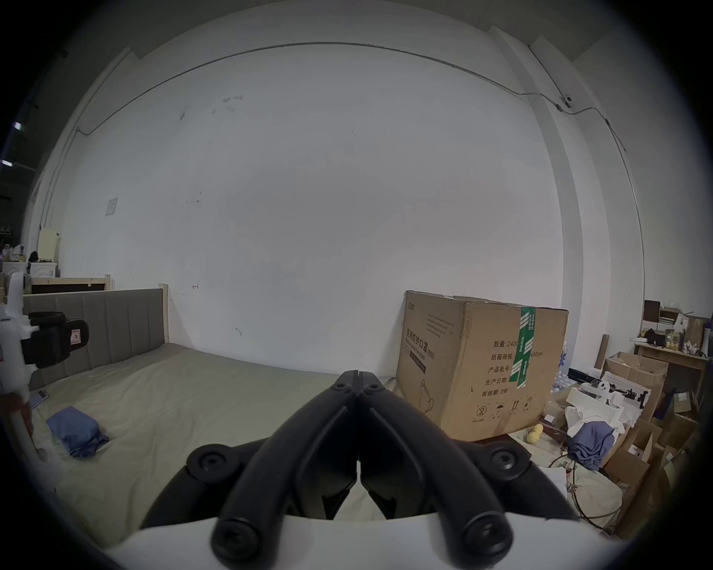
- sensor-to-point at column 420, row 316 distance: 88.5cm.
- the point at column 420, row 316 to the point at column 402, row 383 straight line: 38.4cm.
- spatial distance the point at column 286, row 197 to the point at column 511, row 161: 164.8cm.
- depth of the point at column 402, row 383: 99.3cm.
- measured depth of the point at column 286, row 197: 108.6cm.
